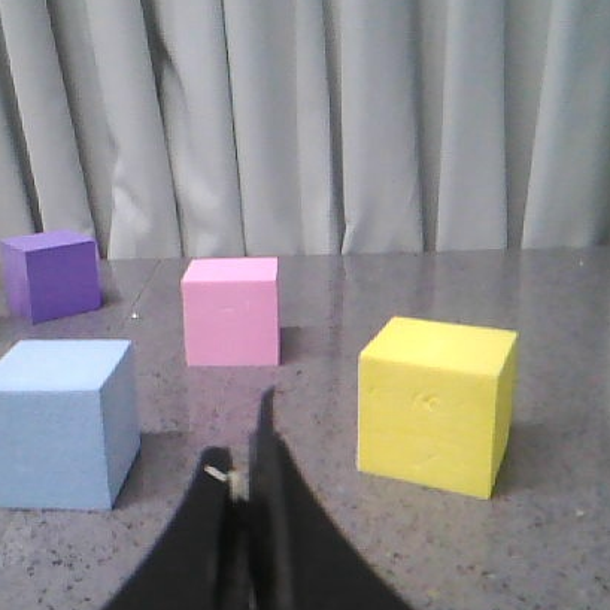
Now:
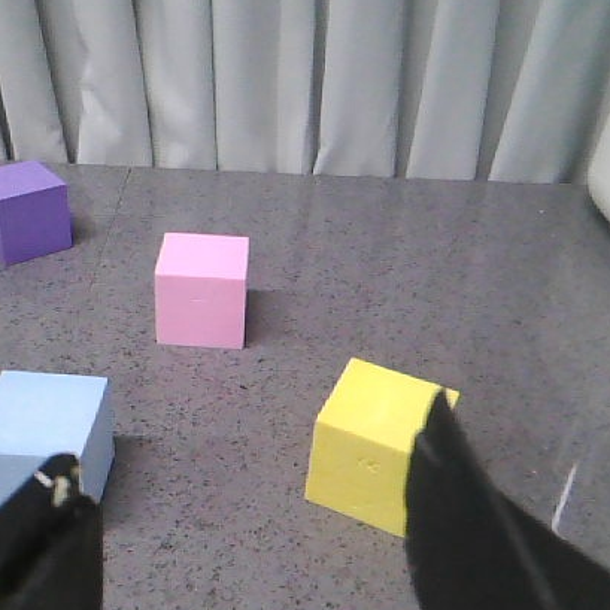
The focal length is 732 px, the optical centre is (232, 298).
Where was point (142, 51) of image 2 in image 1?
[168, 146]
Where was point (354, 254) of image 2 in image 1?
[390, 299]
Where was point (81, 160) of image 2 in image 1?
[112, 256]
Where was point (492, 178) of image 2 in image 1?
[525, 246]
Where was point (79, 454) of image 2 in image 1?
[98, 392]
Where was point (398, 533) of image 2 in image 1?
[472, 492]
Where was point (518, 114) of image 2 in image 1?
[540, 176]
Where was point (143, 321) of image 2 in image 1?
[173, 352]
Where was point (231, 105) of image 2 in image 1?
[255, 189]
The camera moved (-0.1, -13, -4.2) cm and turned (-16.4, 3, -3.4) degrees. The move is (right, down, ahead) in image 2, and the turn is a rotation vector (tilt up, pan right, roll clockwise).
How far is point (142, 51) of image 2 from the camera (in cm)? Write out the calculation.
Match in image 1: (168, 146)
Lens distortion: small
Corrected for the turn = (168, 146) rotated by (16.4, -3, 3.4) degrees = (137, -100)
Disparity in y = -100 - 51 = -151 px
Pixels from centre = -100 - 298 = -398 px
Depth = (focal length * move down - pixels from centre * move ahead) / disparity = (732 * (-13) - (-398) * (-4.2)) / (-151) = (-9516 - 1671.6) / (-151) = -11187.6 / (-151) = 74.1 cm
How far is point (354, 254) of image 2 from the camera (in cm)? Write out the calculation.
Match in image 1: (390, 299)
Lens distortion: small
Corrected for the turn = (390, 299) rotated by (16.4, -3, 3.4) degrees = (362, 94)
Disparity in y = 94 - 254 = -160 px
Pixels from centre = 94 - 298 = -204 px
Depth = (focal length * move down - pixels from centre * move ahead) / disparity = (732 * (-13) - (-204) * (-4.2)) / (-160) = (-9516 - 856.8) / (-160) = -10372.8 / (-160) = 64.8 cm
